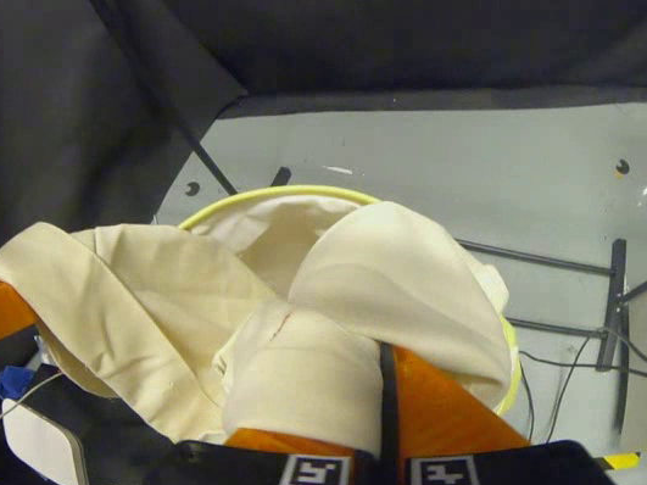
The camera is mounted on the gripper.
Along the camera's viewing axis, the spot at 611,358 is 23.7 in out.
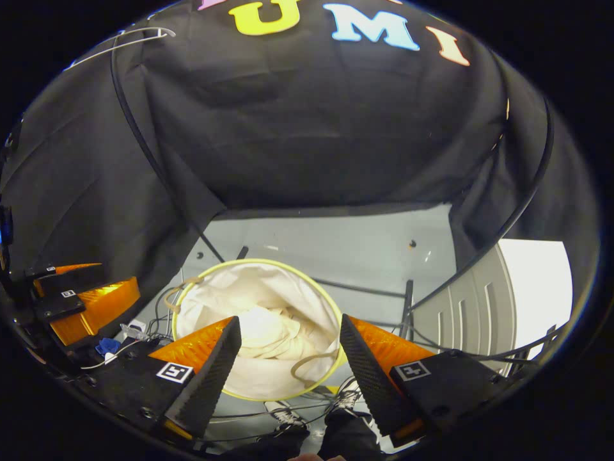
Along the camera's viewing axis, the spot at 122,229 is 25.4 in out.
